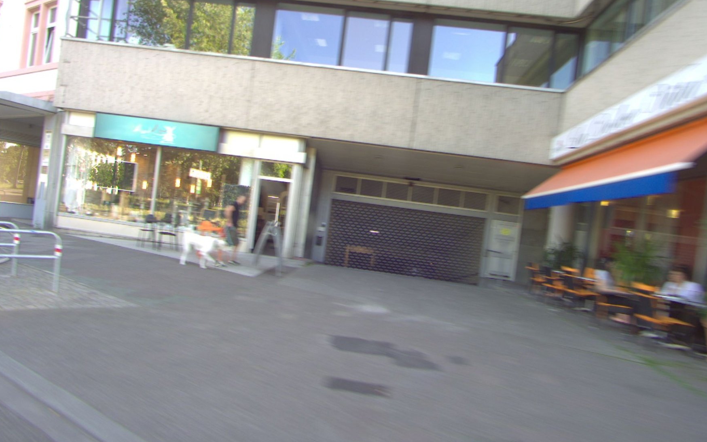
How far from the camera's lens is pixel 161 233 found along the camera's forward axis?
10.4 meters

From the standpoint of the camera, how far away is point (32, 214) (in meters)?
15.6

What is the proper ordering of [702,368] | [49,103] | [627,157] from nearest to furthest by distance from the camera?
1. [702,368]
2. [627,157]
3. [49,103]

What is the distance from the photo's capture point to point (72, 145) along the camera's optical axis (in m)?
12.6

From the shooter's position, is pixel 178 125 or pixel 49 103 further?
pixel 49 103

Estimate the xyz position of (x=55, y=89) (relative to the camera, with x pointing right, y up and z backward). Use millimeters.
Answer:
(-8851, 3751, -11960)

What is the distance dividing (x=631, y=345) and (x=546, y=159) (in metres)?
6.08

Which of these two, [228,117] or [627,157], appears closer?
[627,157]

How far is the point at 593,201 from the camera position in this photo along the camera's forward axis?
722 cm

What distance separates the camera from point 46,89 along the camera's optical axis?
13.2m

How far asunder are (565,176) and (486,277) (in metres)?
5.03

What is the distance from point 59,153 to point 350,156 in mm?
9076

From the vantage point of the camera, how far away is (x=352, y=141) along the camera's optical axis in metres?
11.3

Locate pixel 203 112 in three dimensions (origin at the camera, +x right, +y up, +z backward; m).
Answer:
(-4.35, 3.01, -11.65)

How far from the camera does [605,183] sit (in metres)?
6.94

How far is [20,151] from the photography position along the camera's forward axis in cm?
1531

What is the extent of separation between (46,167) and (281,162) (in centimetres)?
777

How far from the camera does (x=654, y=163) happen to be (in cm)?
604

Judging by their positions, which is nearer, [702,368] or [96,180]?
[702,368]

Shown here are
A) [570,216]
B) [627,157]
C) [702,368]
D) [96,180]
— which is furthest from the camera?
[96,180]

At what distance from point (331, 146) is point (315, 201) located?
93.6 inches

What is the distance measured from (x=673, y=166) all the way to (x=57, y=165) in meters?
15.3

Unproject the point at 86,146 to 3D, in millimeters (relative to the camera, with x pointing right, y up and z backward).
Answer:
(-8548, 2280, -12880)
